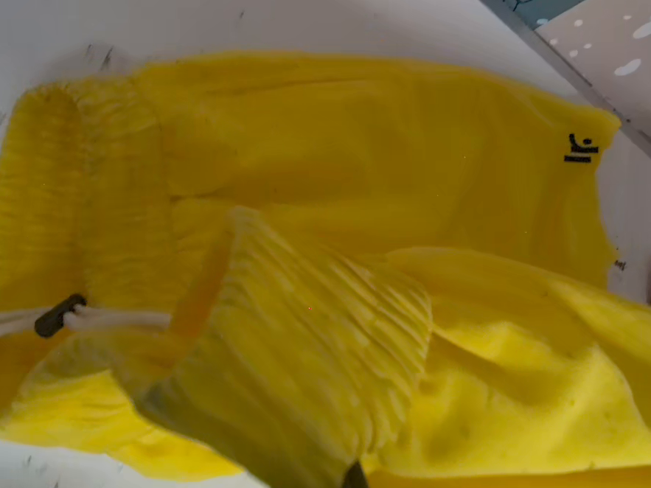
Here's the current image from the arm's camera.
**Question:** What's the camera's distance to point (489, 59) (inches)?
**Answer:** 17.4

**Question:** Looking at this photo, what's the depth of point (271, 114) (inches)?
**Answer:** 11.9

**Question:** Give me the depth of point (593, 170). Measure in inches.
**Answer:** 19.4

